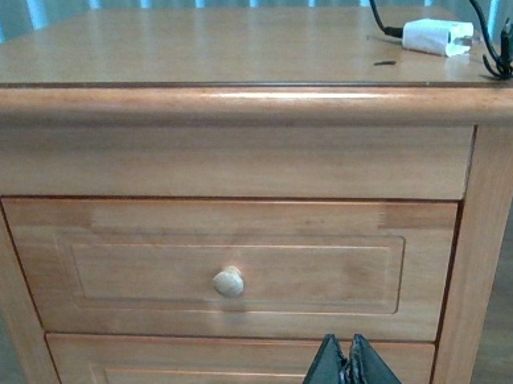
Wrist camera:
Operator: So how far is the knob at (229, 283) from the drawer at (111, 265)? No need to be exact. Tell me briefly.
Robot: ~4in
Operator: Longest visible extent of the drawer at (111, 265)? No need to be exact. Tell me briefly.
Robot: Approximately 14in.
